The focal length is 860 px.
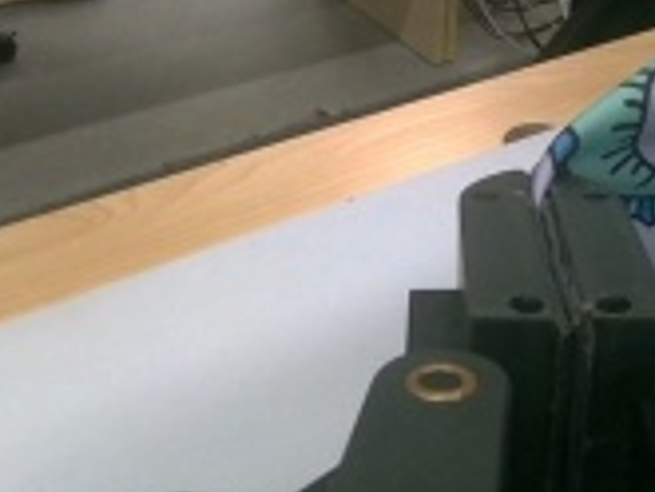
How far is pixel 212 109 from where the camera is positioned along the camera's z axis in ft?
5.526

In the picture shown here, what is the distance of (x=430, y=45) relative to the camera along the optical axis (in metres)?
1.807

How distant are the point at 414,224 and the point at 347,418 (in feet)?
0.418

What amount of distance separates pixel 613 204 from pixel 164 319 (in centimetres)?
31.0

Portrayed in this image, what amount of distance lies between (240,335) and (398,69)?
1469 millimetres

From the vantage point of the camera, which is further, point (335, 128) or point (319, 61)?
point (319, 61)

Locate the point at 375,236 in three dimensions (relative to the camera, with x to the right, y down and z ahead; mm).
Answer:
(25, -5, 436)

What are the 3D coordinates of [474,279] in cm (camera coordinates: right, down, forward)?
(1.5, 0.3, 8.9)

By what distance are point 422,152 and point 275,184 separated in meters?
0.093

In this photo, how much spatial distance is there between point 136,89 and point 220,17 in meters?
0.336

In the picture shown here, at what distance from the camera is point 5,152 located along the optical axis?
1.595 metres

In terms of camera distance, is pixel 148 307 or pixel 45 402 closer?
pixel 45 402

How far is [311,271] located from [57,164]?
4.071 ft

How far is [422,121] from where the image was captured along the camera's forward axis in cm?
55.4

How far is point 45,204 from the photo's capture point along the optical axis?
4.839 feet

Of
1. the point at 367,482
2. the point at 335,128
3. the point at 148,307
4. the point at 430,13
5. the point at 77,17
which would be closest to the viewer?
the point at 367,482

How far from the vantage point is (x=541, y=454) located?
0.083 m

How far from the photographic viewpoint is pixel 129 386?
1.212 feet

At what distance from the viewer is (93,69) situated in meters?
1.810

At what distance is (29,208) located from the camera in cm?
146.7

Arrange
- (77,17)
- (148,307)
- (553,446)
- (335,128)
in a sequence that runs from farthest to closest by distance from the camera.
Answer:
(77,17) → (335,128) → (148,307) → (553,446)

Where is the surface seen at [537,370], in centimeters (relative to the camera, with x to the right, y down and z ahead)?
(2.0, 1.2, 8.2)
